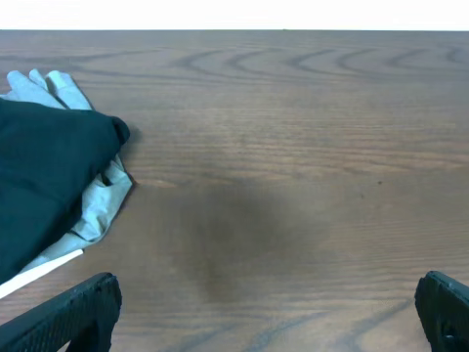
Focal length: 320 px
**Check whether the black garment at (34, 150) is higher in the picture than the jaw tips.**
yes

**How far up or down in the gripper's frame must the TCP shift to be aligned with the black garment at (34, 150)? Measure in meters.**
0.043 down

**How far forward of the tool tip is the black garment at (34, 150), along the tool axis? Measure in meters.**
0.225

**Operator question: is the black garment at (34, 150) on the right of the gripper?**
no

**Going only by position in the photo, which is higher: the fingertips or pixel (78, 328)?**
the fingertips

